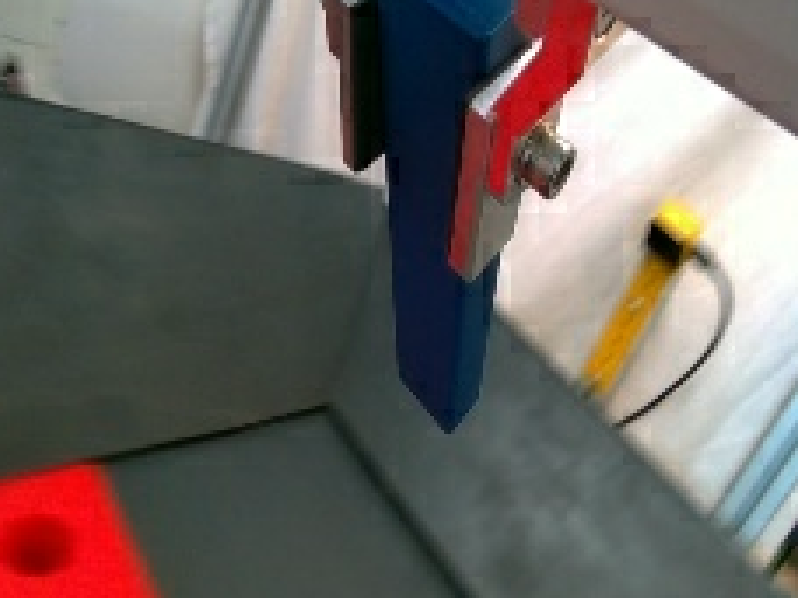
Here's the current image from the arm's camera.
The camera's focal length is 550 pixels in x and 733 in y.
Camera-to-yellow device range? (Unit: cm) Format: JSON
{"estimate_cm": 55.6}
